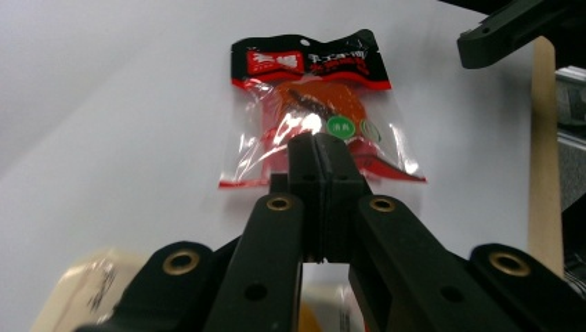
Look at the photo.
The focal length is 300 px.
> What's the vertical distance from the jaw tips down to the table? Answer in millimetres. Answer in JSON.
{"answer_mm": 65}
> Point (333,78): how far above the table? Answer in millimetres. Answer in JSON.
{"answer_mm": 15}
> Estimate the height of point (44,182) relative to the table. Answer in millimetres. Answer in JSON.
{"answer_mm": 0}
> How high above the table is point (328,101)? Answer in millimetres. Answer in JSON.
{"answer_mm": 23}
